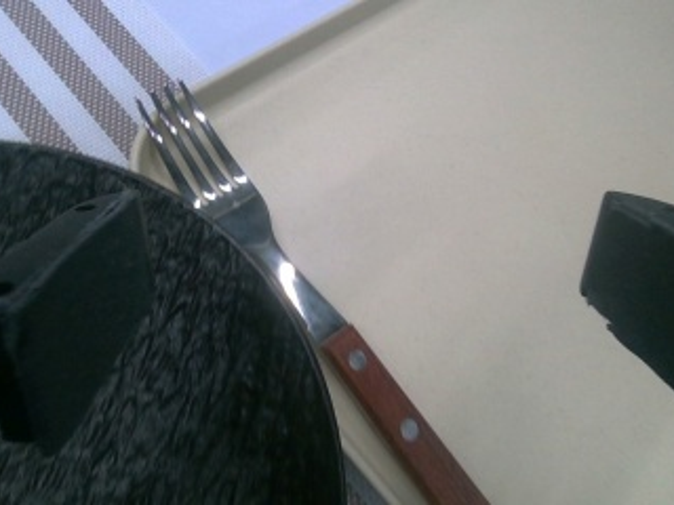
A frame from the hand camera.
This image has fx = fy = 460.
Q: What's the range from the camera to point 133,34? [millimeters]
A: 190 mm
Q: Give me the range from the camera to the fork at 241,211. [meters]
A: 0.168 m
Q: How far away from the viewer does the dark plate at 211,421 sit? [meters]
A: 0.132 m
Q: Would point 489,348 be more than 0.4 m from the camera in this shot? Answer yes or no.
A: no
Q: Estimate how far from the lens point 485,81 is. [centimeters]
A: 21.8 cm
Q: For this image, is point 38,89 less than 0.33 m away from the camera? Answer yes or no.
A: yes
